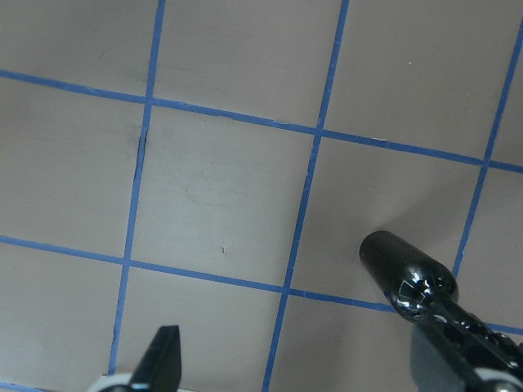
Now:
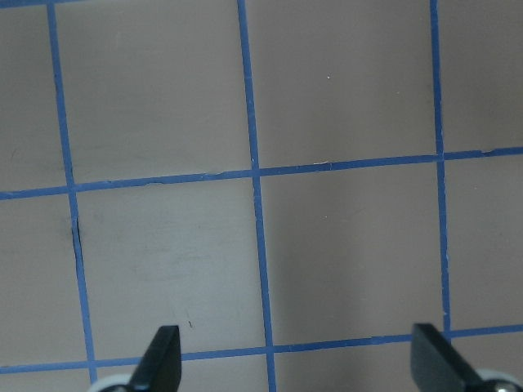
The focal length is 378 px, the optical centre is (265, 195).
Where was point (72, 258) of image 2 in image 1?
[133, 164]
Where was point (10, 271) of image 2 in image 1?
[73, 161]
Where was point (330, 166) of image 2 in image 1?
[387, 144]
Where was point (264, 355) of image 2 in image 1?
[279, 294]
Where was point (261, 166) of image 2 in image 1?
[325, 127]
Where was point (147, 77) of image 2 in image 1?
[245, 16]
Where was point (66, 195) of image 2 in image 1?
[142, 105]
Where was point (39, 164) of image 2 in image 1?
[125, 70]
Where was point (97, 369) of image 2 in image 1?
[130, 268]
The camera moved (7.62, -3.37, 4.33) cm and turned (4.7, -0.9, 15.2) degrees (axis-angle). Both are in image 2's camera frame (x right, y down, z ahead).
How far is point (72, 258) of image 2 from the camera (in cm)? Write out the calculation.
In image 1: (133, 164)
Lens distortion: small
With the camera's turn undone = (133, 164) rotated by (-4.7, 0.9, -15.2) degrees = (140, 229)
Disparity in x = 140 - 72 = 68 px
Pixels from centre = 140 - 265 = -125 px
Depth = (focal length * move right - pixels from centre * move ahead) / disparity = (378 * 7.62 - (-125) * 4.33) / 68 = (2880.36 - (-541.25)) / 68 = 3421.61 / 68 = 50.3 cm
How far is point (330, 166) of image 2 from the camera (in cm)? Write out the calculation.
In image 1: (387, 144)
Lens distortion: small
With the camera's turn undone = (387, 144) rotated by (-4.7, 0.9, -15.2) degrees = (379, 144)
Disparity in x = 379 - 330 = 49 px
Pixels from centre = 379 - 265 = 114 px
Depth = (focal length * move right - pixels from centre * move ahead) / disparity = (378 * 7.62 - 114 * 4.33) / 49 = (2880.36 - 493.62) / 49 = 2386.74 / 49 = 48.7 cm
